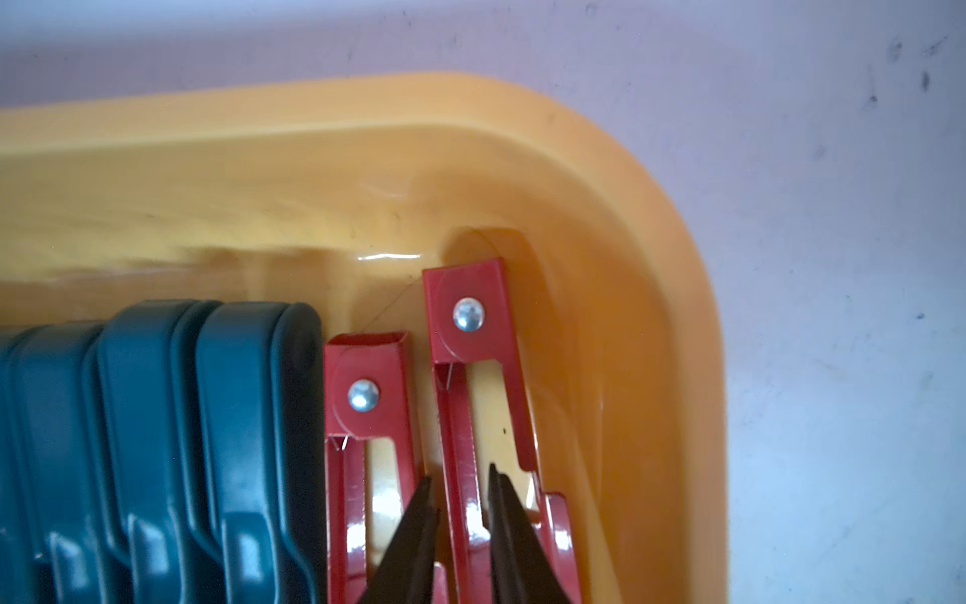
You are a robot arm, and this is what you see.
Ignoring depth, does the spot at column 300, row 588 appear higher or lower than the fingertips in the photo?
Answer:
lower
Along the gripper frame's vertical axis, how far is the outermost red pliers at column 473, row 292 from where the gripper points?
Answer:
4.4cm up
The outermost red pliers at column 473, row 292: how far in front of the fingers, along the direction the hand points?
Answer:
3.2cm
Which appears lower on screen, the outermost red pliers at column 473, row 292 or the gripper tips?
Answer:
the gripper tips
